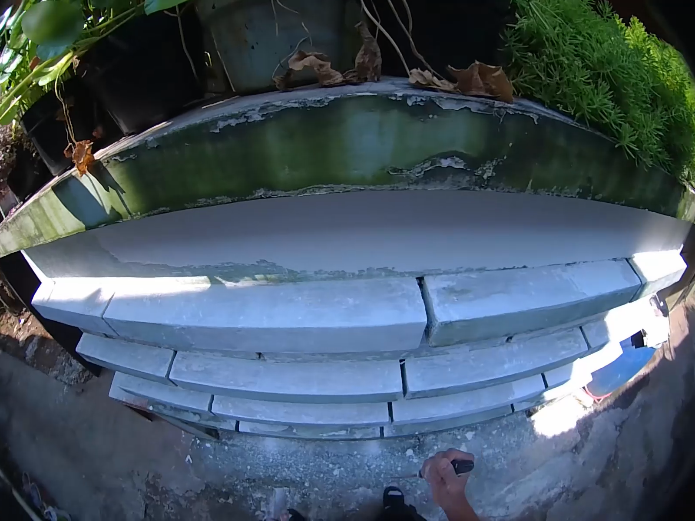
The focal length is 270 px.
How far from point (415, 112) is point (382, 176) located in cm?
5.6

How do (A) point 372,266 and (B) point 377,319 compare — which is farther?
(A) point 372,266

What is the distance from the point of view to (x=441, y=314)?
1.160ft

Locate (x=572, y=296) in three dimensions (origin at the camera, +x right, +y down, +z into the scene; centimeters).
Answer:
(40.0, 6.2, 34.3)

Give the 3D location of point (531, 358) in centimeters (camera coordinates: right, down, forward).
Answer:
(49.2, 25.6, 54.9)

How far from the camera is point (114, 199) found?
0.19 m

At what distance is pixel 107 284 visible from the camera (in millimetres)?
427

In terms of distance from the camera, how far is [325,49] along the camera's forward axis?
0.20 meters

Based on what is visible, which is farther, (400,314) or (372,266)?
(372,266)

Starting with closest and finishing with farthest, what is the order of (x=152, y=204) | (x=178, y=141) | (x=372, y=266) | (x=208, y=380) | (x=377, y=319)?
1. (x=178, y=141)
2. (x=152, y=204)
3. (x=377, y=319)
4. (x=372, y=266)
5. (x=208, y=380)

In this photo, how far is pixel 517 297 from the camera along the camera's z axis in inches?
14.03

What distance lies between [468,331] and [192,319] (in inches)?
16.88

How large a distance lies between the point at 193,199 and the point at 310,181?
10.7 centimetres

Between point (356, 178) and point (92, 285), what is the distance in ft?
2.22

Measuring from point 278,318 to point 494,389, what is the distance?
31.83 inches

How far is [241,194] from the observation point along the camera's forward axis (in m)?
0.20

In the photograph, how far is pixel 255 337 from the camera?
1.224 feet

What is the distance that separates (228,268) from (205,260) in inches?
1.62

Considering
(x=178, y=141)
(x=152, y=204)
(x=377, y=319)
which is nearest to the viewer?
(x=178, y=141)

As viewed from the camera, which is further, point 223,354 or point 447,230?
point 223,354

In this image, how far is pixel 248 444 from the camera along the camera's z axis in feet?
4.01

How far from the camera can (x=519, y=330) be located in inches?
15.22

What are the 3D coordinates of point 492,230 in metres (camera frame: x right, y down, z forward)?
(0.242, -0.050, 0.394)
